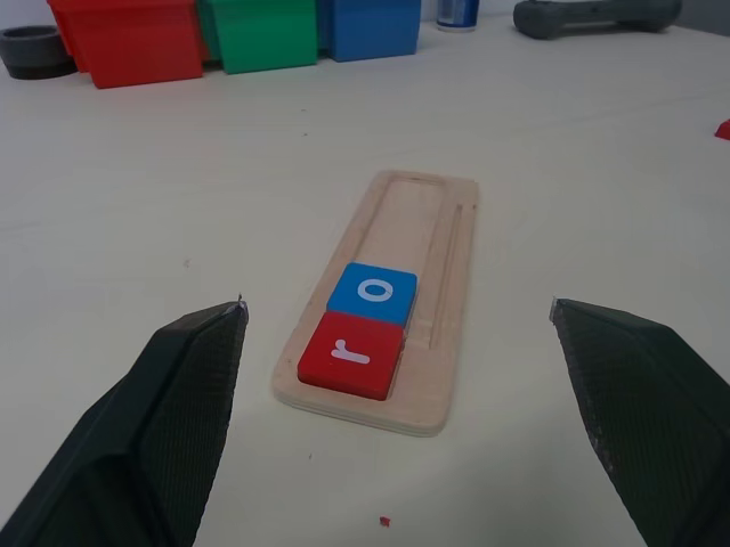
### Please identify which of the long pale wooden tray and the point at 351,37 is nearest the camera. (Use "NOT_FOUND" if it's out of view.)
the long pale wooden tray

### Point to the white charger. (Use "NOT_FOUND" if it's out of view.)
NOT_FOUND

